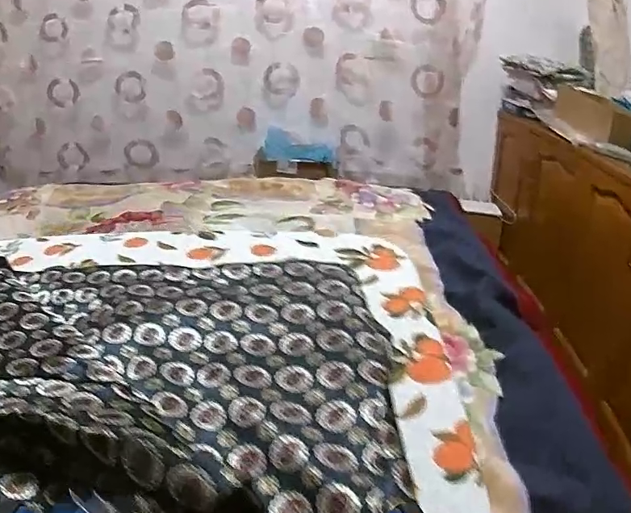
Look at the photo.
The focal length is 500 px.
Of point (566, 309) and the dark blue medallion-print satin garment at pixel (181, 376), the one sitting further away is point (566, 309).
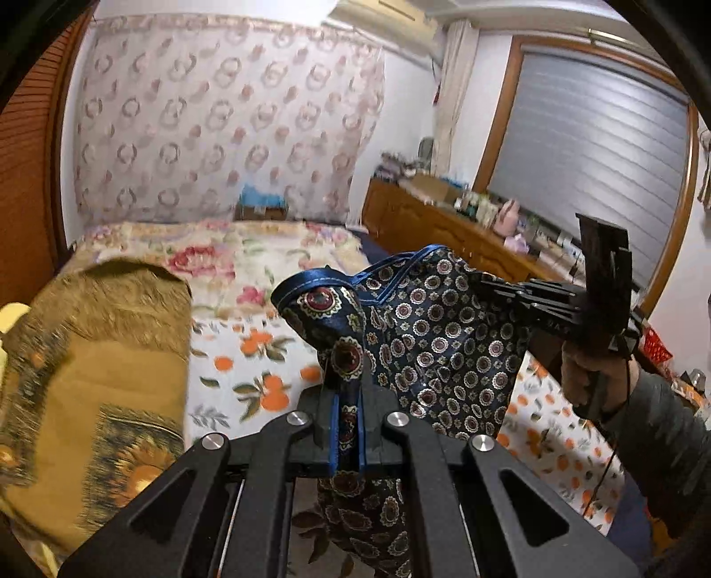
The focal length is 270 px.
Of the orange-print sheet at pixel (249, 369) and point (245, 183), the one sitting further away is point (245, 183).
